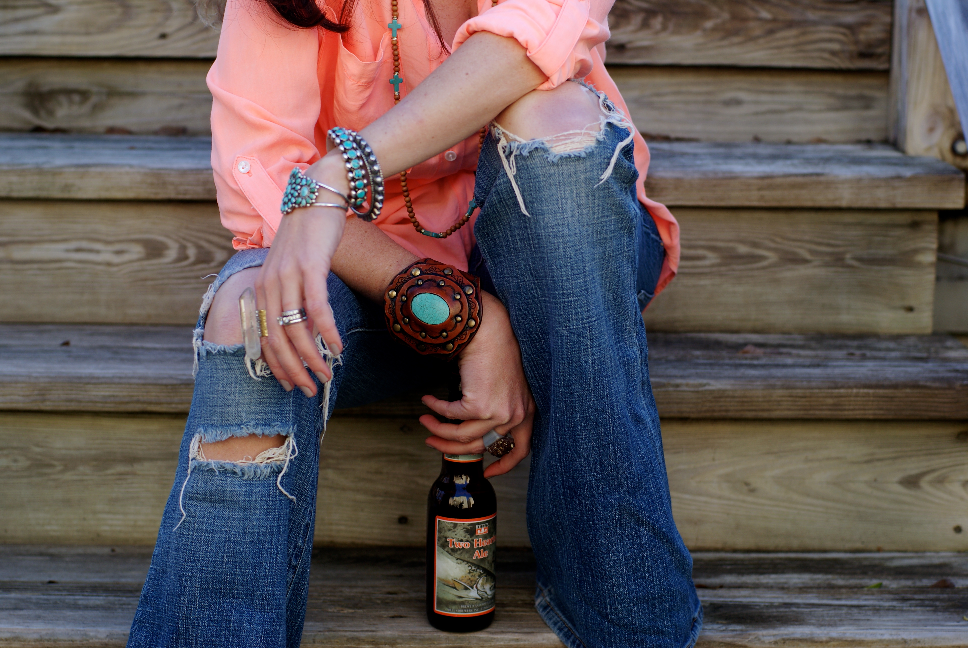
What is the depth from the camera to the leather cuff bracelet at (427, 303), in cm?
177.5
